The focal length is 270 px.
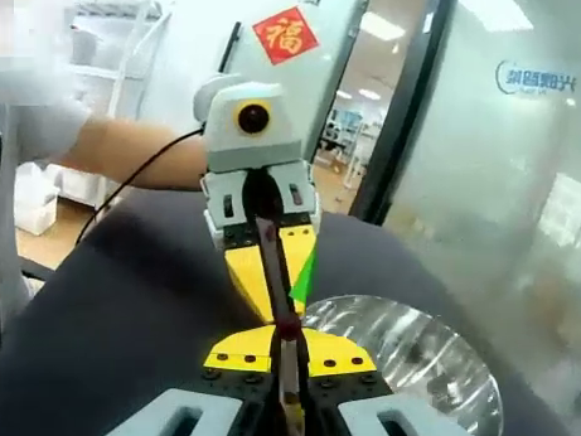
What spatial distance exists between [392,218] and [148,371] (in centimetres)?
82.2

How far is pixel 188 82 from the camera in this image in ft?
5.257

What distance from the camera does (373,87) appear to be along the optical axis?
1881mm

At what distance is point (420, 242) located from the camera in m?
0.693

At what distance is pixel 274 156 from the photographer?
21.1 cm

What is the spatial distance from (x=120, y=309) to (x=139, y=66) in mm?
1980

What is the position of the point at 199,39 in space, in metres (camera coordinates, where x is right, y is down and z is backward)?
(-0.638, -1.244, -1.484)

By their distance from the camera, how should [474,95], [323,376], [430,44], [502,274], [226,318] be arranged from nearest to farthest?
[323,376], [226,318], [502,274], [474,95], [430,44]

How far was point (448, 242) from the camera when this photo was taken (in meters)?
0.590

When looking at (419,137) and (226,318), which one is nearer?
(226,318)

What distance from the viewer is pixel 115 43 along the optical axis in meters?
1.409

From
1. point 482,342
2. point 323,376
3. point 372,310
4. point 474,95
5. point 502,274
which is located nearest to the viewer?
point 323,376

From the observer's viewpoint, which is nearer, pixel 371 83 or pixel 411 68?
pixel 411 68

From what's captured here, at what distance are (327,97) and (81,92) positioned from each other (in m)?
1.729

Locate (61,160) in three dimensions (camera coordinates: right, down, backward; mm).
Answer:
(-318, -74, -261)

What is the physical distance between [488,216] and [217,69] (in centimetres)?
176.0

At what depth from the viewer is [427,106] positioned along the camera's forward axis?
73.3 centimetres

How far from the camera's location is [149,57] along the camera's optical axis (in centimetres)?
151.1

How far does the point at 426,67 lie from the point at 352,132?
4.971 ft

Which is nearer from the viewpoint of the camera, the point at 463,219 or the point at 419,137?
the point at 463,219

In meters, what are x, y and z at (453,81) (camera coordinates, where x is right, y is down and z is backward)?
(0.495, -0.404, -0.616)

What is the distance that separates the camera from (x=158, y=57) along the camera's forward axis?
1.525 m

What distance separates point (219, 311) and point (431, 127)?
77.2 cm
